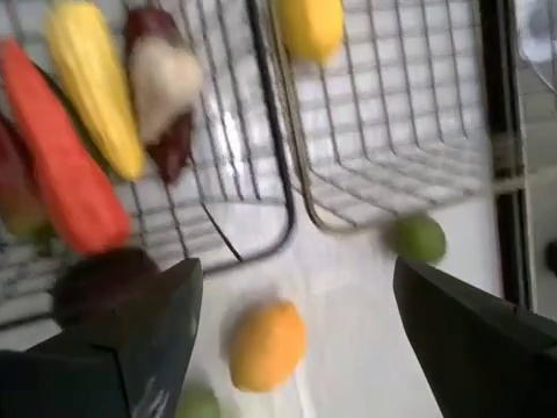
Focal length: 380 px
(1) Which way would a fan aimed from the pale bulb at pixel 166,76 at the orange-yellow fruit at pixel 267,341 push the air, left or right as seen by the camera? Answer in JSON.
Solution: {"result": "right"}
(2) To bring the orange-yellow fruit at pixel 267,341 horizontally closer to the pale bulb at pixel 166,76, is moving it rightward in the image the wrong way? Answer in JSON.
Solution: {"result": "yes"}
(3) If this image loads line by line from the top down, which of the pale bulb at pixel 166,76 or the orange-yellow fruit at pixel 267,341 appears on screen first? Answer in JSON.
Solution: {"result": "the pale bulb"}
